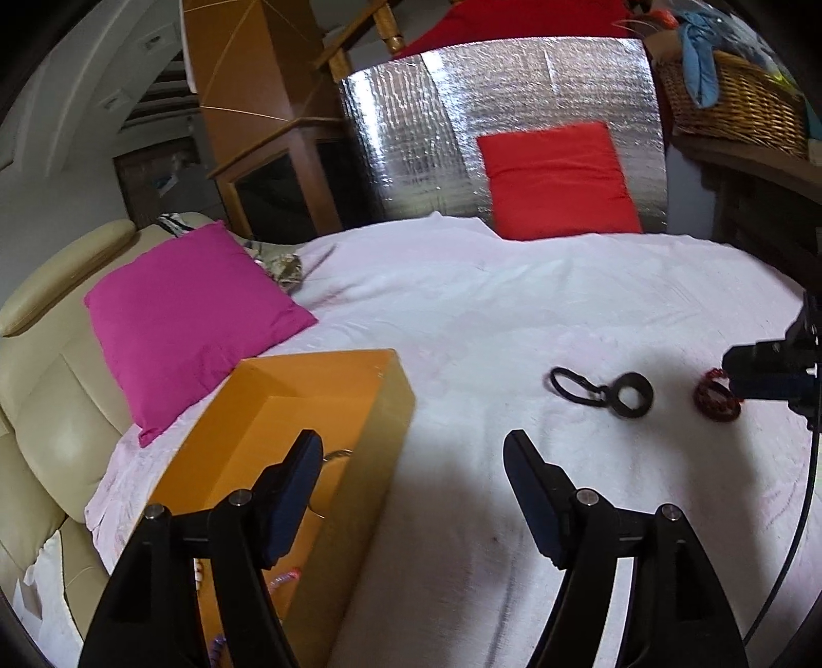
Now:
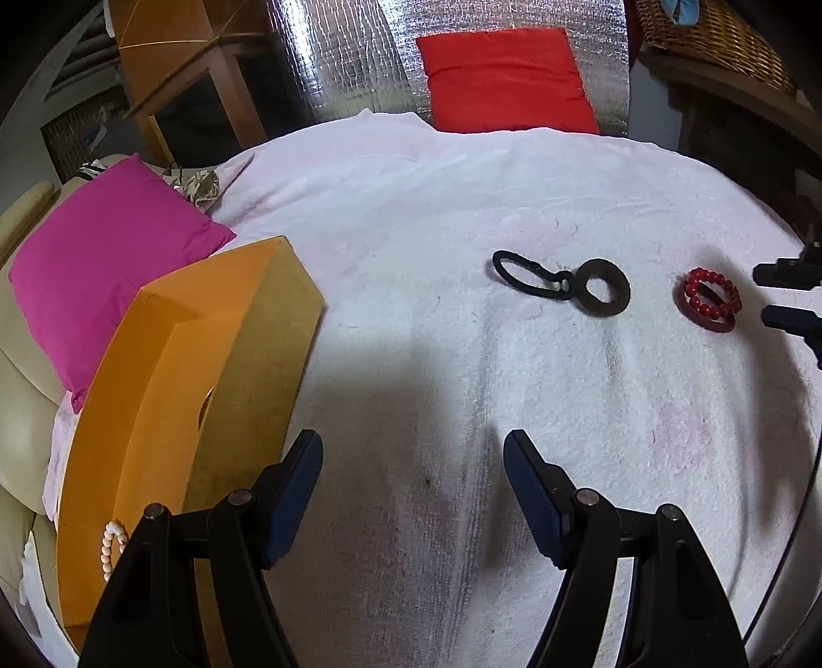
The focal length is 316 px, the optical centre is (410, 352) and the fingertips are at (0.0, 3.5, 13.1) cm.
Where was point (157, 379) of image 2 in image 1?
[251, 441]
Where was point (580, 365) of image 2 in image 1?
[611, 456]
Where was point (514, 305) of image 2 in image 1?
[564, 411]
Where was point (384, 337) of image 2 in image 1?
[464, 432]
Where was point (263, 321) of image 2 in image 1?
[381, 417]
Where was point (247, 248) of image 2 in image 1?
[361, 353]
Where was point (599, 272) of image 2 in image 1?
[631, 383]
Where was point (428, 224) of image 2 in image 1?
[500, 340]
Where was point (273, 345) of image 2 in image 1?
[385, 434]
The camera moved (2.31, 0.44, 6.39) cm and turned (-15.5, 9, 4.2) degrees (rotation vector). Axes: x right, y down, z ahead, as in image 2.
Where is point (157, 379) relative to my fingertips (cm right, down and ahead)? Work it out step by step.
In image 1: (251, 441)
Lens distortion: too large to triangulate
Estimated depth ≈ 22.9 cm
Right of the camera ≈ -24.1 cm
Down from the camera ≈ 2.6 cm
From the fingertips = (right, down, depth) - fingertips = (-24.1, 2.6, 22.9) - (0.0, 3.5, 13.1) = (-24.1, -0.9, 9.8) cm
Is that point where the fingertips would close? no
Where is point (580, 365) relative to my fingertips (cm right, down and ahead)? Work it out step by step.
In image 1: (611, 456)
Lens distortion: too large to triangulate
Estimated depth ≈ 15.6 cm
Right of the camera ≈ 9.4 cm
Down from the camera ≈ 0.7 cm
From the fingertips = (right, down, depth) - fingertips = (9.4, 0.7, 15.6) - (0.0, 3.5, 13.1) = (9.4, -2.8, 2.5) cm
Is that point where the fingertips would close? no
